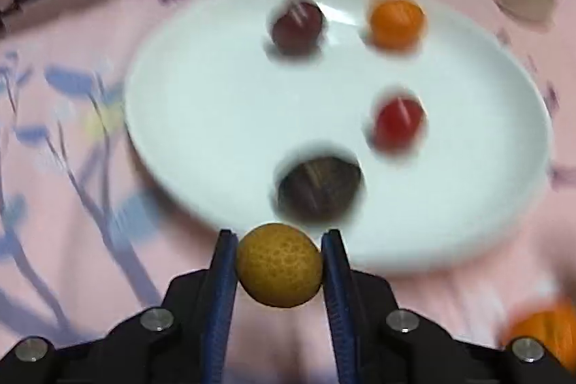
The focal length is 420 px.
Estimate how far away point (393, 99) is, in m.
0.221
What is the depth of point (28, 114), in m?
0.248
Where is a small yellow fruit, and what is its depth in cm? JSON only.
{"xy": [278, 263], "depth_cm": 10.8}
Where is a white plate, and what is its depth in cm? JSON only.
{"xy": [218, 116], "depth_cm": 25.1}
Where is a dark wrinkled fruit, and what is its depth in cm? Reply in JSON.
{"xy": [320, 189], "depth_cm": 18.3}
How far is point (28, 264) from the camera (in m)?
0.175
